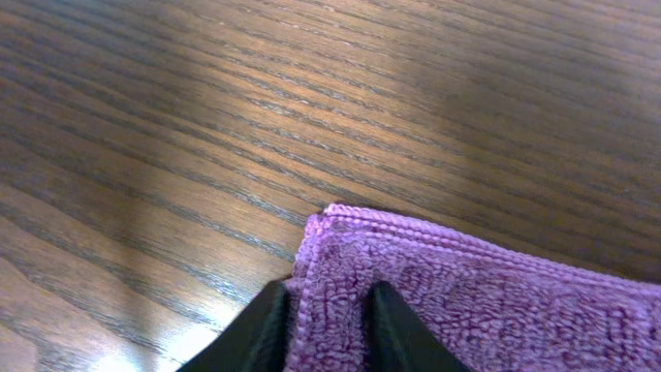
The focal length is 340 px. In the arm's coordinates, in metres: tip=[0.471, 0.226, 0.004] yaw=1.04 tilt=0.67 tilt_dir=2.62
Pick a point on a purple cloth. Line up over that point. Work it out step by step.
Purple cloth: pixel (524, 313)
Where the gripper would land: (326, 307)
Offset right in the image ≈ 0.056 m
Offset up in the image ≈ -0.001 m
Image right, in the arm's axes = (cos(yaw), sin(yaw)) = (cos(1.04), sin(1.04)) = (0.506, 0.862)
Image up, in the arm's axes = (-sin(yaw), cos(yaw)) = (-0.862, 0.506)
Move = offset right × image right + offset up × image up = 0.056 × (0.506, 0.862) + (-0.001) × (-0.862, 0.506) = (0.029, 0.048) m
Target = tip + move = (0.471, 0.226) + (0.029, 0.048) = (0.500, 0.274) m
Distance to move = √(0.029² + 0.048²) = 0.056 m
Lined up before moving (within 0.02 m)? 0.056 ≥ 0.02, so no
